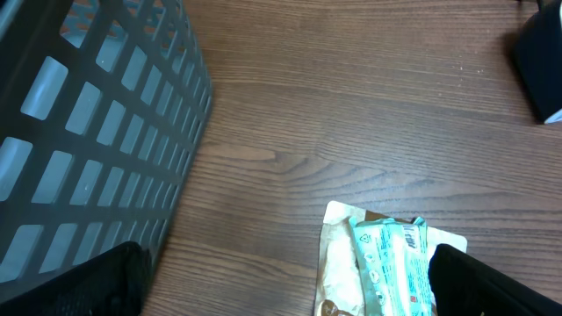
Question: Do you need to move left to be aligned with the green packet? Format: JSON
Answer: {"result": false}

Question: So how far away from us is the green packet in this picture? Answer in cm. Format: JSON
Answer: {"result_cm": 28.5}

